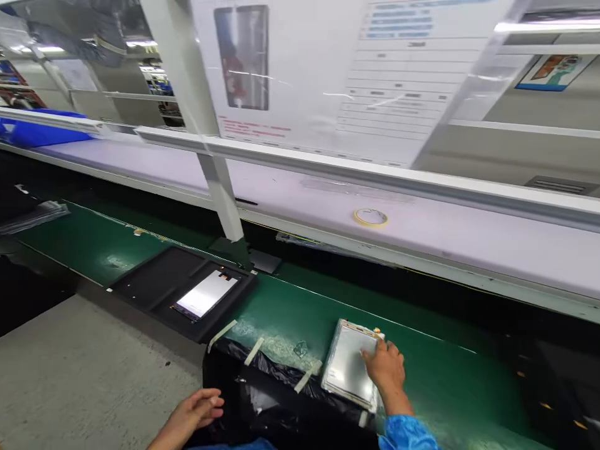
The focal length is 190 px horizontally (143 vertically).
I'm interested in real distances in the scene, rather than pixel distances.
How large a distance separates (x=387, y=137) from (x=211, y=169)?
33.8 centimetres

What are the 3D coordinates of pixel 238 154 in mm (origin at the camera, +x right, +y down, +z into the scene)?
(-101, -153, 305)

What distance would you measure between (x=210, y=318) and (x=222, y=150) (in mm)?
668

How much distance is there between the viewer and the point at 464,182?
230 millimetres

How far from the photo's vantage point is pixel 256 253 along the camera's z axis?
99.3cm

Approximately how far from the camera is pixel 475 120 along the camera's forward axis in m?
0.670

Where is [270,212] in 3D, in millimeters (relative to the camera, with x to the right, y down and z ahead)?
(-86, -47, 544)

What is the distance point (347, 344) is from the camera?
658 millimetres

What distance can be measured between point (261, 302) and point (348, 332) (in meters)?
0.348

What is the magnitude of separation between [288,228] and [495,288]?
47.1 centimetres

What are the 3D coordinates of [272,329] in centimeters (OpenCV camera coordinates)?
(-10.1, 49.5, 70.7)

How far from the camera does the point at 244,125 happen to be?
0.284 m

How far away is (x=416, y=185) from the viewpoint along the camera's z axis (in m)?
0.241

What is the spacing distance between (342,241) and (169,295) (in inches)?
26.32

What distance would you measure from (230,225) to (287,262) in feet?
1.603

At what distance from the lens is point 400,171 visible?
24.4cm

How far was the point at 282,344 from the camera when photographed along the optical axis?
664 millimetres

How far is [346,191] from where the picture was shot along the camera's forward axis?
2.124 feet
